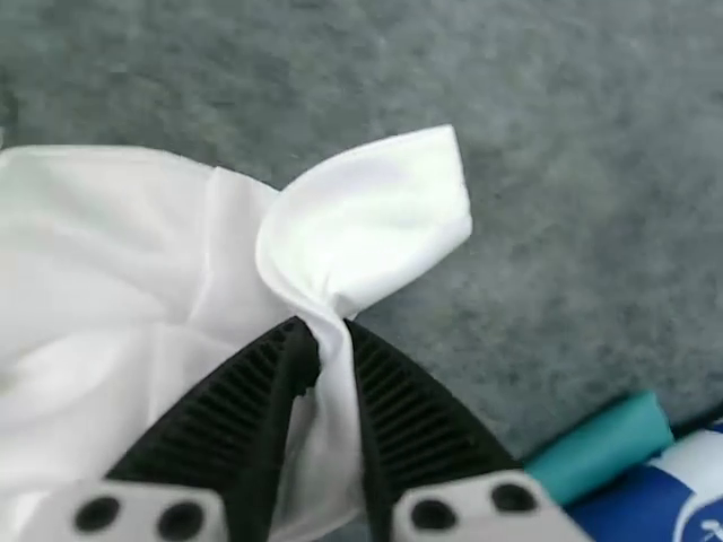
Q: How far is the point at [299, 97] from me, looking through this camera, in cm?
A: 12.1 cm
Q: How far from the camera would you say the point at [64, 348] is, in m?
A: 0.124 m
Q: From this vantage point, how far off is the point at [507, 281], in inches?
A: 5.5 in
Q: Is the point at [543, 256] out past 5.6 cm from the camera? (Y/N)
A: Y
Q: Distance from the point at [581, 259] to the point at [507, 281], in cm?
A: 2.1 cm
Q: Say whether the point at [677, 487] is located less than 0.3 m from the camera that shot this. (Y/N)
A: Y
